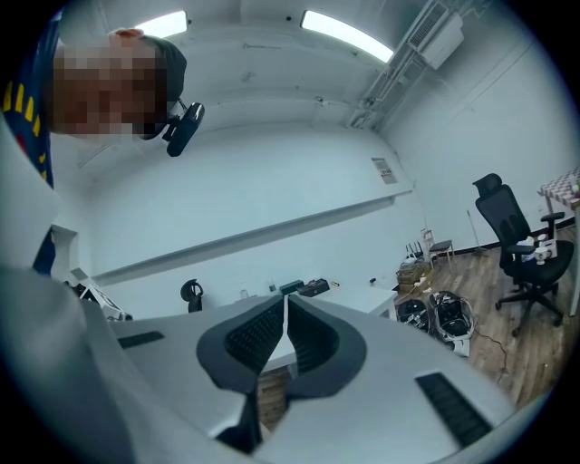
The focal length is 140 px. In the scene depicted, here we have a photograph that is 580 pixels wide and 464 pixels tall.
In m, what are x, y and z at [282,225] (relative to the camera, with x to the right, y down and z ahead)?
(-0.092, -0.034, 1.577)

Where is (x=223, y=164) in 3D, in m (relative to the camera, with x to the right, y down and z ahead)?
(-0.817, -0.780, 1.487)

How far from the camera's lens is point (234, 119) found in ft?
5.127

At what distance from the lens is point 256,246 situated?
4.840 feet

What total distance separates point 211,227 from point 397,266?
2622 millimetres

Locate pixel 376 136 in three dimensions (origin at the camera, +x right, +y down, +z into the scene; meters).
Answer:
(1.834, -1.951, 2.293)

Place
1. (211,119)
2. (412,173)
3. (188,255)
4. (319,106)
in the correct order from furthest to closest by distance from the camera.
(412,173)
(319,106)
(211,119)
(188,255)

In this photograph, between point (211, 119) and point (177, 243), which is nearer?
point (177, 243)

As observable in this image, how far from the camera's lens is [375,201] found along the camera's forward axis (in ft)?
6.540

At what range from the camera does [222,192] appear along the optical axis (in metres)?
1.402

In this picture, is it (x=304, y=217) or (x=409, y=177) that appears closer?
(x=304, y=217)

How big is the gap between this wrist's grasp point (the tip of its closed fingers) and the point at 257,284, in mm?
1426

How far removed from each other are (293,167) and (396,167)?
2.148m

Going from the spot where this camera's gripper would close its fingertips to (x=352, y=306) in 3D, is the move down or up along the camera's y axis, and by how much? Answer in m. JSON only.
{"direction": "down", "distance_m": 0.371}

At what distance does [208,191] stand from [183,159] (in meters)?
0.678

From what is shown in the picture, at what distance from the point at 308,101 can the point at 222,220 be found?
2067mm

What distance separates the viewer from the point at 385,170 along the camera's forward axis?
203.2 cm

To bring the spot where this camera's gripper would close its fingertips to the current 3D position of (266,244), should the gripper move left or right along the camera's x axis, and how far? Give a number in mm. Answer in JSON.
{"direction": "left", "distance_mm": 254}

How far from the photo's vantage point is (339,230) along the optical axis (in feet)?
5.667

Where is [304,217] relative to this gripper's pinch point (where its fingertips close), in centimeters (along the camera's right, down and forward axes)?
(16.1, -17.7, 140.5)

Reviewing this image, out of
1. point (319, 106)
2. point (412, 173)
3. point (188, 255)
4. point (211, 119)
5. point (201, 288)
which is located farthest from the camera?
point (412, 173)

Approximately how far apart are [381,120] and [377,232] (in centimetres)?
243.9

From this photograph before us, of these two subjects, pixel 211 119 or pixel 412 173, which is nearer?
pixel 211 119

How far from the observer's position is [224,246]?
1410 millimetres

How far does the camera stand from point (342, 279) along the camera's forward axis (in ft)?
5.152

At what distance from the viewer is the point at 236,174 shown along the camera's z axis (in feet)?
4.869

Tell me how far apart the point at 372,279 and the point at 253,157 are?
224.5 centimetres
